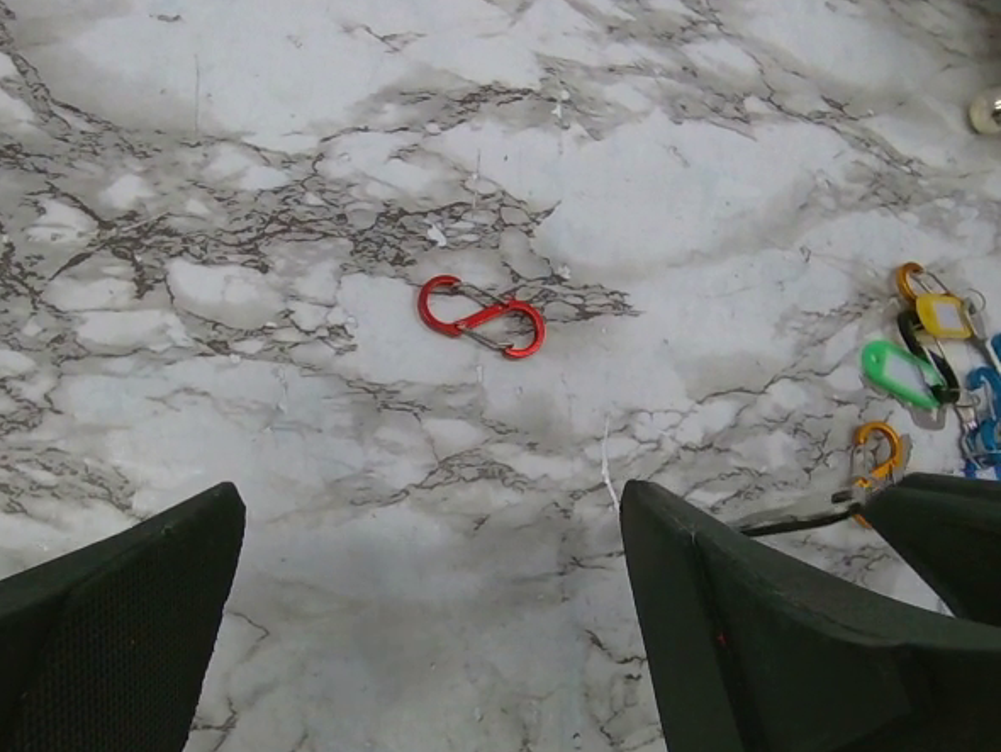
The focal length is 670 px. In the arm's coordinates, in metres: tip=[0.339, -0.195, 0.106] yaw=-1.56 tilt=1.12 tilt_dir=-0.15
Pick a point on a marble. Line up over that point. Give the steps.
Marble: at (192, 202)
Spot straight below the gripper: (364, 522)
Gap right in the picture ≈ -0.065 m
Gap up in the picture ≈ 0.112 m
Picture right, in the arm's axes = (cos(yaw), sin(yaw)) = (cos(-1.56), sin(-1.56)) = (0.011, -1.000)
Picture up, in the arm's axes = (-sin(yaw), cos(yaw)) = (1.000, 0.011)
Move = gap right * picture right + gap up * picture up = -0.065 * (0.011, -1.000) + 0.112 * (1.000, 0.011) = (0.111, 0.066) m
Goal = tip + move = (0.339, -0.195) + (0.111, 0.066) = (0.450, -0.129) m
Length of the move = sqrt(0.111^2 + 0.066^2) = 0.129 m
Already lined up (within 0.02 m)? 0.129 >= 0.02, so no
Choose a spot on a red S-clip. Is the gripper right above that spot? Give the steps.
Red S-clip: at (501, 308)
Spot straight below the gripper: (364, 522)
Gap right in the picture ≈ 0.050 m
Gap up in the picture ≈ 0.081 m
Picture right, in the arm's axes = (cos(yaw), sin(yaw)) = (cos(-1.56), sin(-1.56)) = (0.011, -1.000)
Picture up, in the arm's axes = (-sin(yaw), cos(yaw)) = (1.000, 0.011)
Move = gap right * picture right + gap up * picture up = 0.050 * (0.011, -1.000) + 0.081 * (1.000, 0.011) = (0.082, -0.049) m
Goal = tip + move = (0.339, -0.195) + (0.082, -0.049) = (0.421, -0.244) m
Length of the move = sqrt(0.082^2 + (-0.049)^2) = 0.096 m
Lined up (within 0.02 m)? 0.096 >= 0.02, so no
